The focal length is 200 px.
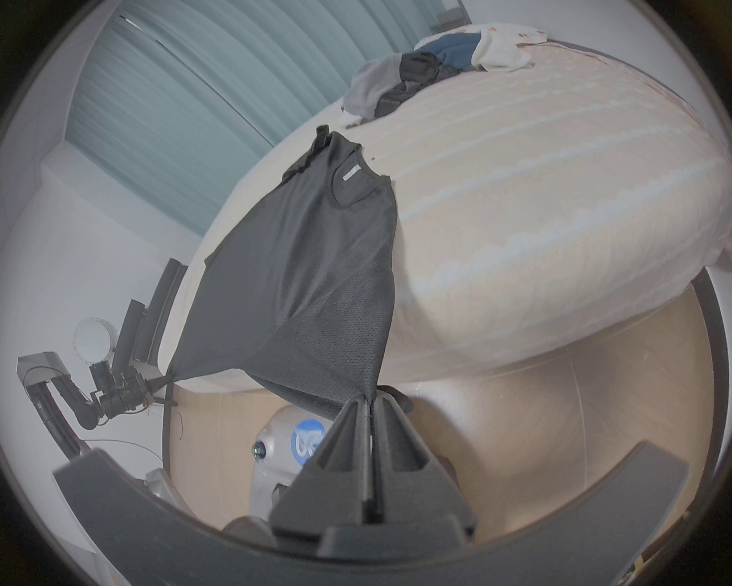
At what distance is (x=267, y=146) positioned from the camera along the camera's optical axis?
1.35 metres

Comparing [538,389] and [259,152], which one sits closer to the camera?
[538,389]

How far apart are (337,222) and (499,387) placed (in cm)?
47.8

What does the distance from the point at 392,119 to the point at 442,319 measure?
40.0 centimetres

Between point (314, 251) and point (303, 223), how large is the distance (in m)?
0.06

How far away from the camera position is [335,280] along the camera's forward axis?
0.588 feet

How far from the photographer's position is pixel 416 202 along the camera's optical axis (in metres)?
0.18

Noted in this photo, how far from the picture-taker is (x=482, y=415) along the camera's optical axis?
372 mm

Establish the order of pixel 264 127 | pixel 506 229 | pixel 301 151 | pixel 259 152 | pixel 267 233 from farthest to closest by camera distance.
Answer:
pixel 259 152 > pixel 264 127 > pixel 301 151 > pixel 267 233 > pixel 506 229

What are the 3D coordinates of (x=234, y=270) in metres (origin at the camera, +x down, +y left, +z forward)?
(-0.046, 0.265, 0.355)

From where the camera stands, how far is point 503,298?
0.414ft

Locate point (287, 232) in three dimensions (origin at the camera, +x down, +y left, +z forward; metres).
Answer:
(-0.088, 0.114, 0.271)

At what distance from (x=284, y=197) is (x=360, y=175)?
0.673 ft

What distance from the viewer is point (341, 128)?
1.455 ft

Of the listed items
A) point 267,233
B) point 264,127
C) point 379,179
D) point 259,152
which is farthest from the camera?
point 259,152

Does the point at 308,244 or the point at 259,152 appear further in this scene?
the point at 259,152

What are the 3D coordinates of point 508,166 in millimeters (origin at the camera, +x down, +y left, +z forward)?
(-118, -133, 140)

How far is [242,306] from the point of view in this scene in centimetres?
27.7

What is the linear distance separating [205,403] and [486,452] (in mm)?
1674

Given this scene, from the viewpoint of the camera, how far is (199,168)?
138.9 cm

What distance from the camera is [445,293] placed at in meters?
0.14

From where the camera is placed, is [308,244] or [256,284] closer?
[308,244]

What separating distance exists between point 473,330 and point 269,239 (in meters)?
0.32
